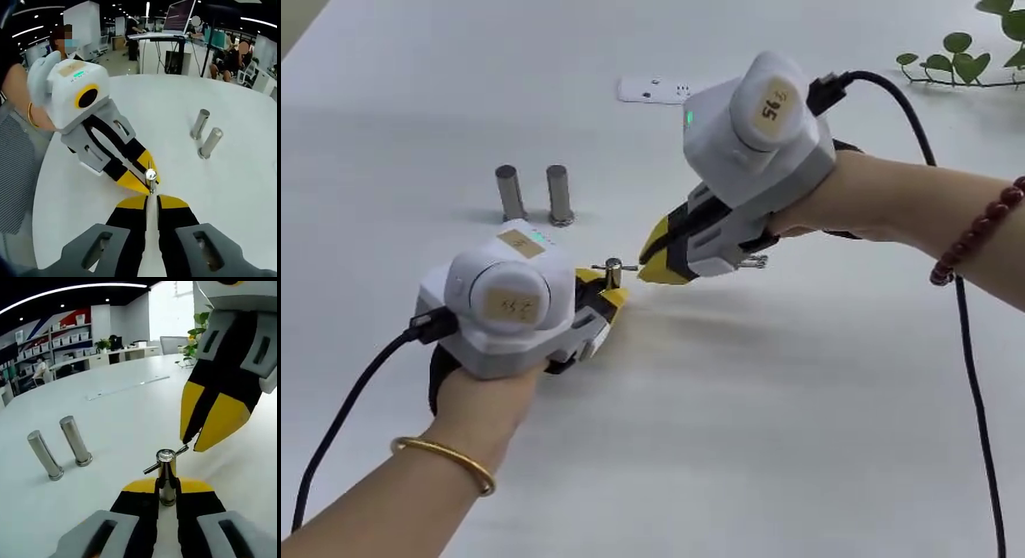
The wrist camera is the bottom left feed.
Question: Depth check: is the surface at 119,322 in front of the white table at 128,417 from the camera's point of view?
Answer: No.

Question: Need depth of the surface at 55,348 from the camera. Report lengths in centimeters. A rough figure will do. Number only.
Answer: 393

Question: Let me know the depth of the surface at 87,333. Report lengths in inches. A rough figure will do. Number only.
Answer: 170

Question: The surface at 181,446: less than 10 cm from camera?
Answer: No.

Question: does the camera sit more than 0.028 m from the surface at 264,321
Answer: Yes.

